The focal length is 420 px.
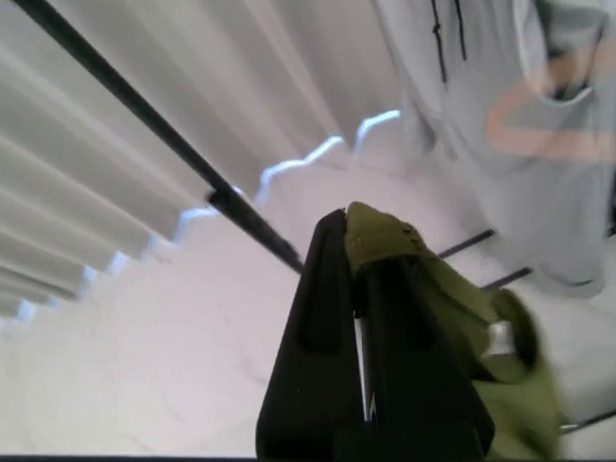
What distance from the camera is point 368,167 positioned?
148.8 centimetres

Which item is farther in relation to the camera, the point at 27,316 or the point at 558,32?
the point at 27,316

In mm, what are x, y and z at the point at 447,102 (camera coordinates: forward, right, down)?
(627, 212, -195)

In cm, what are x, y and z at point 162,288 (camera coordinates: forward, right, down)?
(162.2, -56.3, 22.2)

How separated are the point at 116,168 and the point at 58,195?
20.1 cm

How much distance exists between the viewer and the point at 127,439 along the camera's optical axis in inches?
54.09

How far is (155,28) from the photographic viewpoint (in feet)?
3.385

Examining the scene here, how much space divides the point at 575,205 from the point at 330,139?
103.8 centimetres

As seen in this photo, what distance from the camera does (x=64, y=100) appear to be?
114.5 cm

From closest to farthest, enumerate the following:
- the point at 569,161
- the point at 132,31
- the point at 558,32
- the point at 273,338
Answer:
1. the point at 558,32
2. the point at 569,161
3. the point at 132,31
4. the point at 273,338

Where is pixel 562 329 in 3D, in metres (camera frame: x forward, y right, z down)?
(1.024, 0.638, 0.246)

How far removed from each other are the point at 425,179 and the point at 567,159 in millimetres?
818

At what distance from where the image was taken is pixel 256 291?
1442mm

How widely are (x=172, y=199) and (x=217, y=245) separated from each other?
25.2 centimetres

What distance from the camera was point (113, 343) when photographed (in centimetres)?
159.2

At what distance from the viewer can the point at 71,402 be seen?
1.543 m

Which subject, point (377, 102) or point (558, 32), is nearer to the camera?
point (558, 32)

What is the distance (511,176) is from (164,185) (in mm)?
1218

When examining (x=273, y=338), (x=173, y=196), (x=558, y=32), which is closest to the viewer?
(x=558, y=32)

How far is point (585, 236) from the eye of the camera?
66.4 cm

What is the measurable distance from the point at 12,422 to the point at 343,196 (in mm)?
1549

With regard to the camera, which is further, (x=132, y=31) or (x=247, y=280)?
(x=247, y=280)

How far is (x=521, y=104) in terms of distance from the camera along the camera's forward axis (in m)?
0.537
